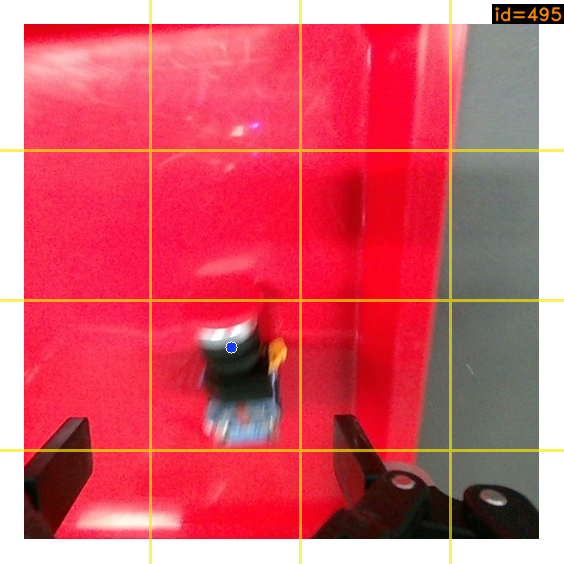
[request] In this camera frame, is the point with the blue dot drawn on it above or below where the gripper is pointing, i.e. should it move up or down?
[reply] Up
